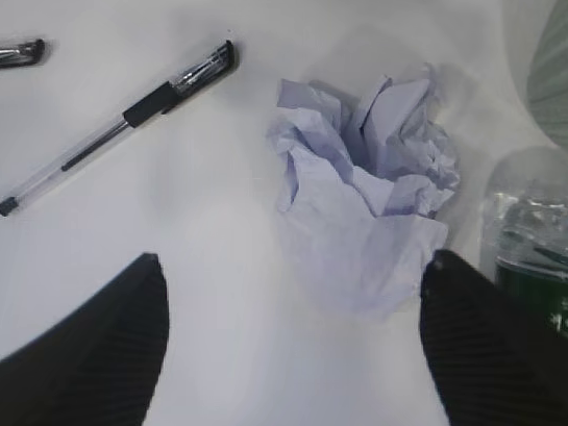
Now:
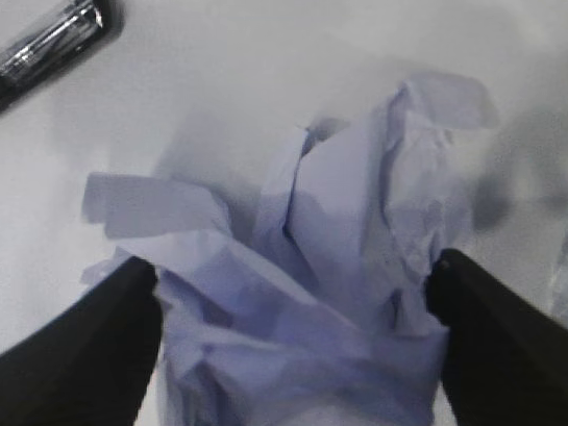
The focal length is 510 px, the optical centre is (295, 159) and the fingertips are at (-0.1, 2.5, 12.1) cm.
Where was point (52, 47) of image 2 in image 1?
[202, 75]
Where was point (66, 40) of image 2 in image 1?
[209, 71]
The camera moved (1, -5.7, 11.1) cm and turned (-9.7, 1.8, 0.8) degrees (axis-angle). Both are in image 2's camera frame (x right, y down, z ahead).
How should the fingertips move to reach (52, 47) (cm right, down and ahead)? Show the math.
In image 1: (202, 75)
Lens distortion: small
With the camera's turn undone = (202, 75) rotated by (9.7, -1.8, -0.8) degrees = (179, -16)
Disparity in x = 179 - 52 = 127 px
Pixels from centre = 179 - 295 = -116 px
Depth = (focal length × move right - pixels from centre × move ahead) / disparity = (510 × 1 - (-116) × 11.1) / 127 = (510 - (-1287.6)) / 127 = 1797.6 / 127 = 14.2 cm
Right of the camera = (x - centre x) × depth / focal length = (52 - 295) × 14.2 / 510 = -6.8 cm
Down from the camera = (y - centre y) × depth / focal length = (47 - 159) × 14.2 / 510 = -3.1 cm
From the fingertips = (right, down, depth) - fingertips = (-6.8, -3.1, 14.2) - (-0.1, 2.5, 12.1) = (-6.7, -5.6, 2.1) cm
Is that point where the fingertips would close? no
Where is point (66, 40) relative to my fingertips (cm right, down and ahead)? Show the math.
In image 1: (209, 71)
Lens distortion: small
With the camera's turn undone = (209, 71) rotated by (9.7, -1.8, -0.8) degrees = (186, -21)
Disparity in x = 186 - 66 = 120 px
Pixels from centre = 186 - 295 = -109 px
Depth = (focal length × move right - pixels from centre × move ahead) / disparity = (510 × 1 - (-109) × 11.1) / 120 = (510 - (-1209.9)) / 120 = 1719.9 / 120 = 14.3 cm
Right of the camera = (x - centre x) × depth / focal length = (66 - 295) × 14.3 / 510 = -6.4 cm
Down from the camera = (y - centre y) × depth / focal length = (40 - 159) × 14.3 / 510 = -3.3 cm
From the fingertips = (right, down, depth) - fingertips = (-6.4, -3.3, 14.3) - (-0.1, 2.5, 12.1) = (-6.3, -5.8, 2.2) cm
Is that point where the fingertips would close? no
